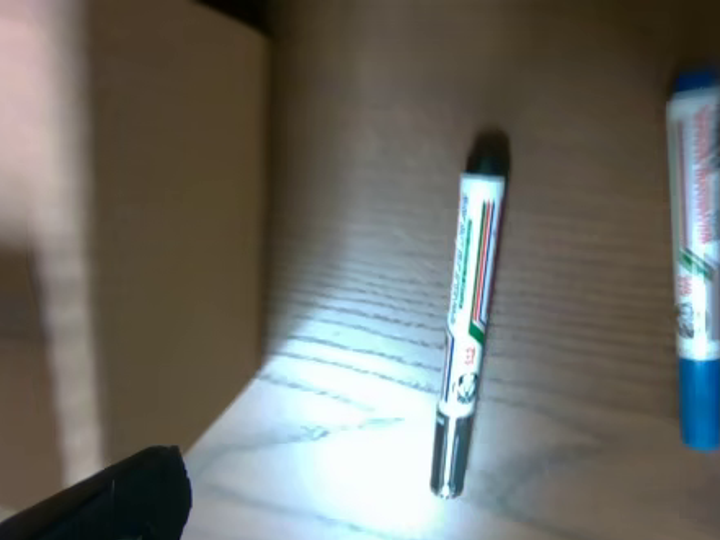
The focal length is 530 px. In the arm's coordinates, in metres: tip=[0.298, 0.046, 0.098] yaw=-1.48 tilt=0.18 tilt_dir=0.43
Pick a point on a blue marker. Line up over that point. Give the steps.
Blue marker: at (696, 103)
Where the gripper would land: (457, 313)
Gap right in the image ≈ 0.075 m
Gap up in the image ≈ 0.074 m
Image right, in the arm's axes = (cos(yaw), sin(yaw)) = (cos(-1.48), sin(-1.48)) = (0.091, -0.996)
Image up, in the arm's axes = (-sin(yaw), cos(yaw)) = (0.996, 0.091)
Move = gap right * image right + gap up * image up = 0.075 * (0.091, -0.996) + 0.074 * (0.996, 0.091) = (0.081, -0.068) m
Target = tip + move = (0.298, 0.046) + (0.081, -0.068) = (0.379, -0.022) m
Length of the move = sqrt(0.081^2 + (-0.068)^2) = 0.106 m
Already lined up (within 0.02 m)? 0.106 >= 0.02, so no
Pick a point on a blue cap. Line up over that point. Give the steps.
Blue cap: at (699, 372)
Where the gripper would land: (457, 313)
Gap right in the image ≈ 0.090 m
Gap up in the image ≈ -0.020 m
Image right, in the arm's axes = (cos(yaw), sin(yaw)) = (cos(-1.48), sin(-1.48)) = (0.091, -0.996)
Image up, in the arm's axes = (-sin(yaw), cos(yaw)) = (0.996, 0.091)
Move = gap right * image right + gap up * image up = 0.090 * (0.091, -0.996) + (-0.020) * (0.996, 0.091) = (-0.012, -0.091) m
Target = tip + move = (0.298, 0.046) + (-0.012, -0.091) = (0.286, -0.045) m
Length of the move = sqrt((-0.012)^2 + (-0.091)^2) = 0.092 m
Already lined up (within 0.02 m)? 0.092 >= 0.02, so no
